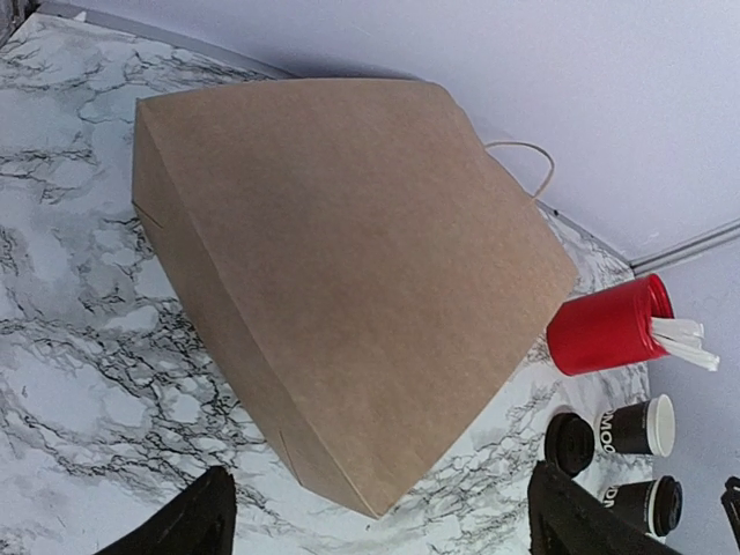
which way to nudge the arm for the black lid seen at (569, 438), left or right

Right, I think.

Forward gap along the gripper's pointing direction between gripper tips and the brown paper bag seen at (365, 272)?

Approximately 14.7 centimetres.

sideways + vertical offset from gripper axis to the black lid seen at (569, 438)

It's 23.8 centimetres to the right and 26.3 centimetres down in the gripper's frame.

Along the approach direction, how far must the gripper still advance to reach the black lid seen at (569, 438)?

24.2 centimetres ahead.

